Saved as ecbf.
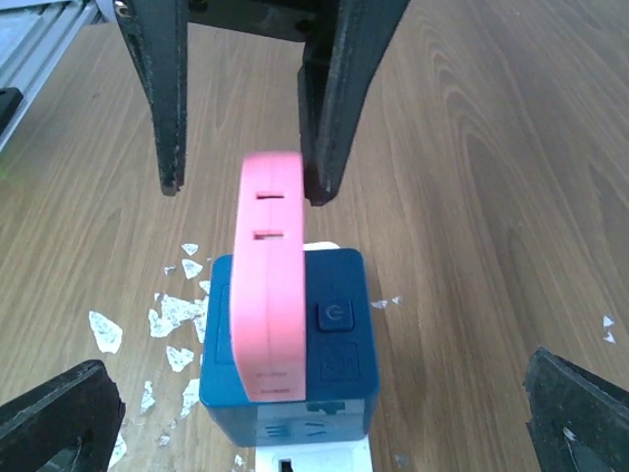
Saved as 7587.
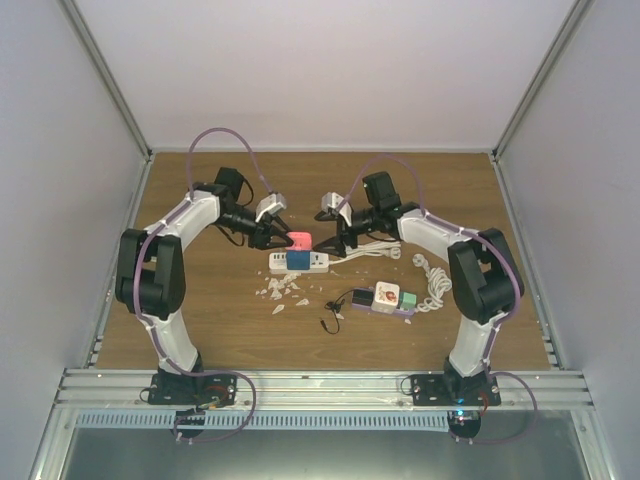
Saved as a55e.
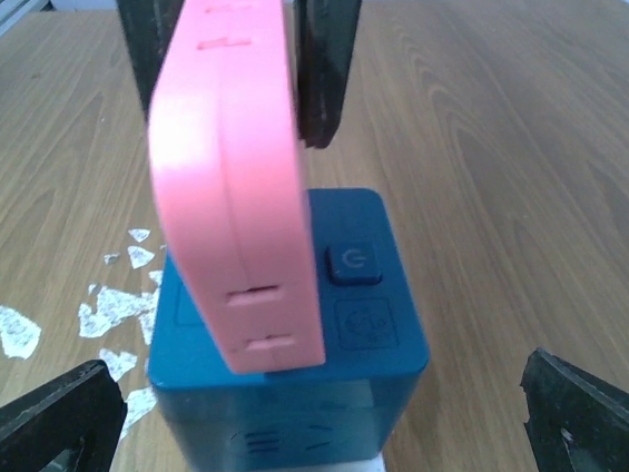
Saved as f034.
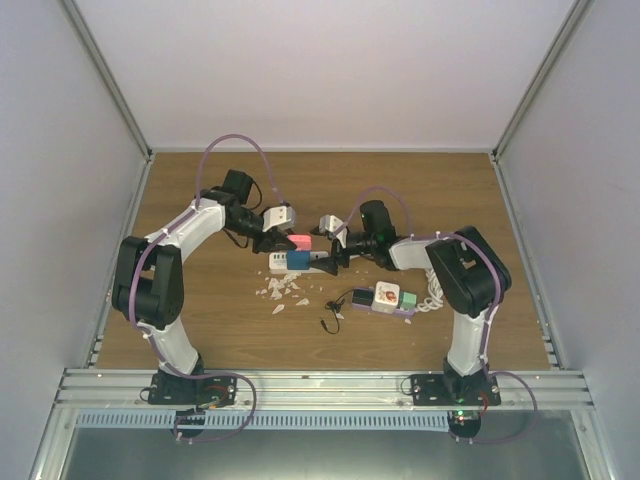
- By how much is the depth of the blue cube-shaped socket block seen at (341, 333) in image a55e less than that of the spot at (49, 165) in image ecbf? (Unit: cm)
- 28.2 centimetres
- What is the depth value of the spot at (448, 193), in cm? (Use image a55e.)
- 26.7 centimetres
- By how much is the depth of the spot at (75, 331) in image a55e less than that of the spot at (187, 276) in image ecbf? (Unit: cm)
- 8.5 centimetres
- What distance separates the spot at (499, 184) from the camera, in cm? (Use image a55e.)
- 27.2 centimetres
